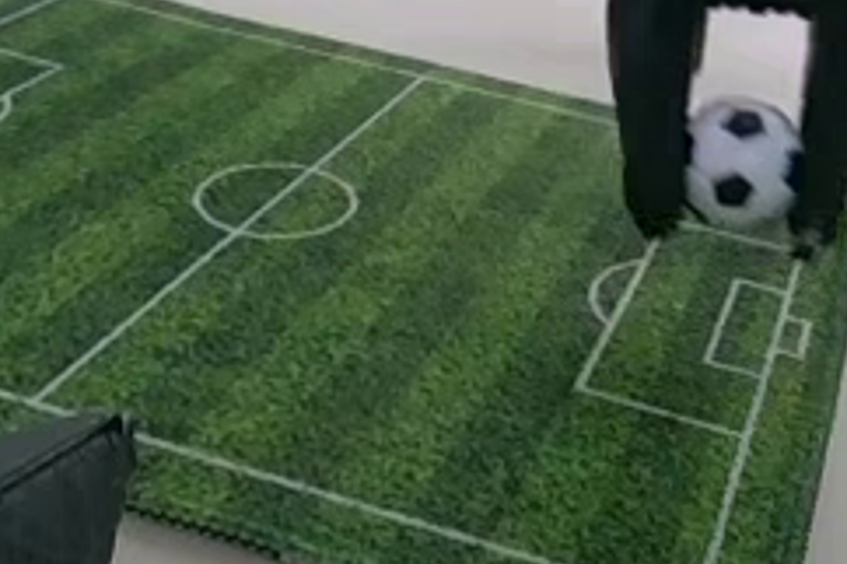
Before grasping, the arm should get the soccer ball into the image centre. Should the camera yaw left or right?
Right
To look directly at the soccer ball, should a person facing the camera head-on turn left or right?
Left
